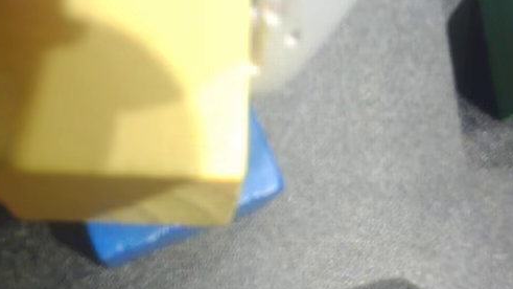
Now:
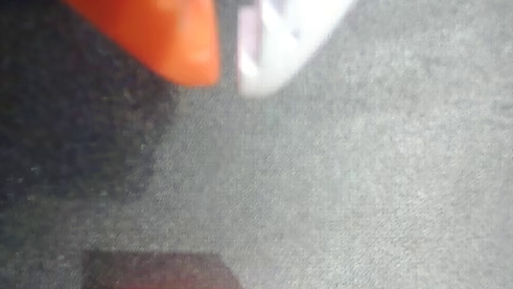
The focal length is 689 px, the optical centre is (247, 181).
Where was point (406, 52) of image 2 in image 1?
moved
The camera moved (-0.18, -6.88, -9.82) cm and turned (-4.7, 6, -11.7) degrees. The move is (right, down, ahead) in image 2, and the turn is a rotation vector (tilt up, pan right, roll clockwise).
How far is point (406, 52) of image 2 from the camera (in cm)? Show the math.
In image 1: it moved, so can't triangulate
Estimated depth ≈ 5.7 cm
